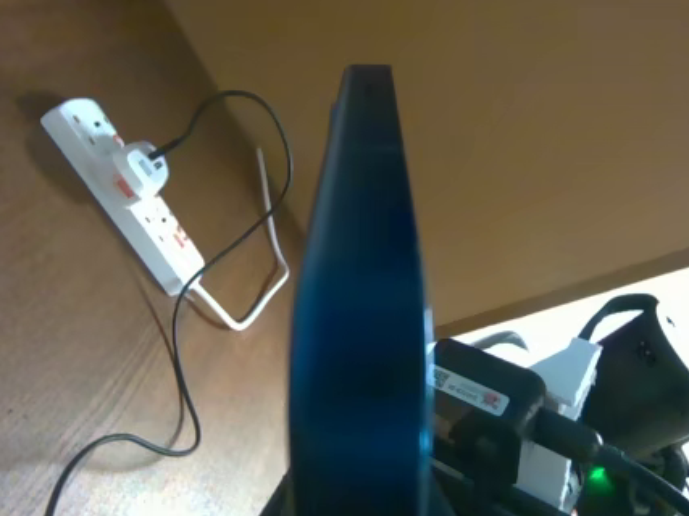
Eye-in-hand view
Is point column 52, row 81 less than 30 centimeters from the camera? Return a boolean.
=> false
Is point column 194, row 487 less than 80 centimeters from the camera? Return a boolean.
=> true
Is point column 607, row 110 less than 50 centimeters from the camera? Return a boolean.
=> false
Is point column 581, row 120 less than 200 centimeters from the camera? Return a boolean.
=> true
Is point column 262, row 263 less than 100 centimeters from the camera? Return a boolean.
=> true
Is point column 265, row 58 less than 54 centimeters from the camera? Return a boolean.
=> false
